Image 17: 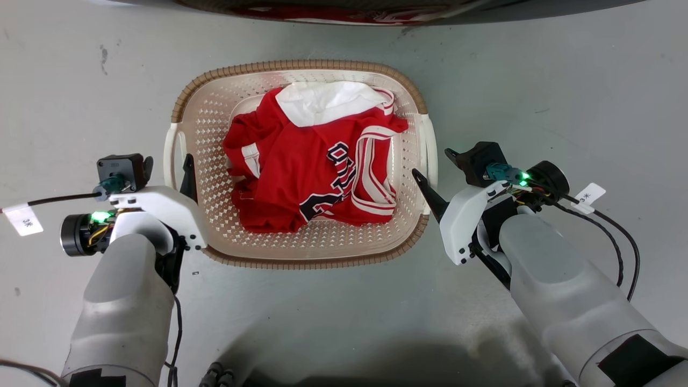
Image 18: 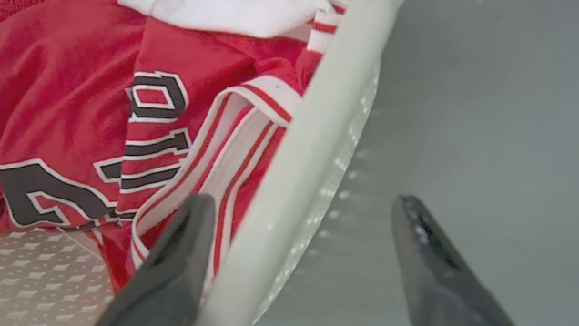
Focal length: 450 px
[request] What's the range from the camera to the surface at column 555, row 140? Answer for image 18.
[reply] 24.2 centimetres
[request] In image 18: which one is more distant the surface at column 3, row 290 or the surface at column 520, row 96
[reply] The surface at column 520, row 96
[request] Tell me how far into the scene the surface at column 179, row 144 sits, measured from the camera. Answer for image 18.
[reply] 22.9 centimetres
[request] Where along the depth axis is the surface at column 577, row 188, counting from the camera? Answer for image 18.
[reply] 23.6 centimetres
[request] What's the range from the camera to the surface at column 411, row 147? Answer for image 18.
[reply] 26.0 centimetres
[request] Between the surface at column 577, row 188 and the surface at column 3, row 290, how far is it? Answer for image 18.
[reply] 29.7 centimetres
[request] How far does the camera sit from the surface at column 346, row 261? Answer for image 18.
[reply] 25.7 centimetres
